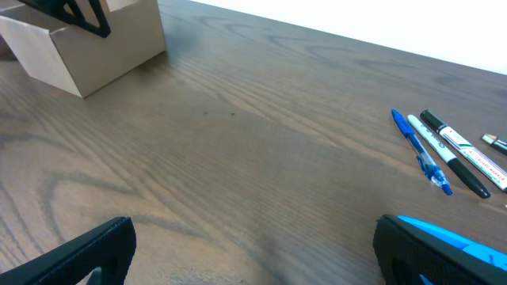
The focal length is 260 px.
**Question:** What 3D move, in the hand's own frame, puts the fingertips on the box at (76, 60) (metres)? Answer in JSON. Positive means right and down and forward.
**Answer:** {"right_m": -0.243, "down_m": -0.027, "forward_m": 0.292}

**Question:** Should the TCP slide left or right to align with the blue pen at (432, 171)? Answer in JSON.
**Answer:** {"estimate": "right"}

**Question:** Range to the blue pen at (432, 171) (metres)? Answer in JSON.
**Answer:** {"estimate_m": 0.287}

